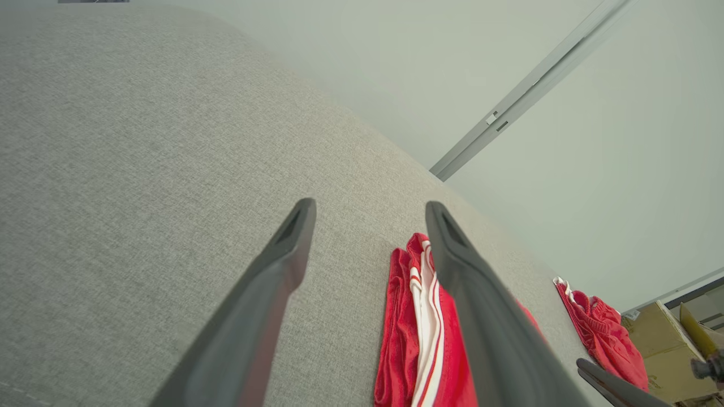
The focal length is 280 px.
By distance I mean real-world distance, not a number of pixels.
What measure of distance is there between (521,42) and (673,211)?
78.0 cm

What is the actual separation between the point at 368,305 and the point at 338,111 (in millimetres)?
304

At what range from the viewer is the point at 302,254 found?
0.301ft

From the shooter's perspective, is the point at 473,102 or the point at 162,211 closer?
the point at 162,211

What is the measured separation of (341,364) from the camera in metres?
0.189

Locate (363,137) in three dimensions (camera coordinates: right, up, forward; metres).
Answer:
(0.001, 0.118, 0.415)

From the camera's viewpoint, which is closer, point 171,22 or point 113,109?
point 113,109

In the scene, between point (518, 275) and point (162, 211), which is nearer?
point (162, 211)

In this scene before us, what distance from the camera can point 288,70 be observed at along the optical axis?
0.407 m

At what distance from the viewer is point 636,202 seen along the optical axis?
86.6 centimetres

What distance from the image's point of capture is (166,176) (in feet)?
0.622

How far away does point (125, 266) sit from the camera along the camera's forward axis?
149mm

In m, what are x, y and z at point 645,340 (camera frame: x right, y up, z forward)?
(1.121, -0.497, 1.037)

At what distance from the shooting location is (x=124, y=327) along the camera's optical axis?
13.6 cm

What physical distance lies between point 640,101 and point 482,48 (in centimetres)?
47.9

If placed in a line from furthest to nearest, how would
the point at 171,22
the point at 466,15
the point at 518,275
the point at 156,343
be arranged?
the point at 466,15 → the point at 518,275 → the point at 171,22 → the point at 156,343

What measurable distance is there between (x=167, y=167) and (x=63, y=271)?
0.293 feet

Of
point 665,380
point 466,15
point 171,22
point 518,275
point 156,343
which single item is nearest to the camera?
point 156,343

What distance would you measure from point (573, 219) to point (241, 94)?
1071mm

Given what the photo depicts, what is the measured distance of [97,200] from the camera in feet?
0.513

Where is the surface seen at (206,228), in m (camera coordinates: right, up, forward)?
(-0.106, -0.009, 0.187)

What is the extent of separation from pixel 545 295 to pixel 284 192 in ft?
1.523

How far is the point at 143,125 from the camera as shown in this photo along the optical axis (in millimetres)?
202
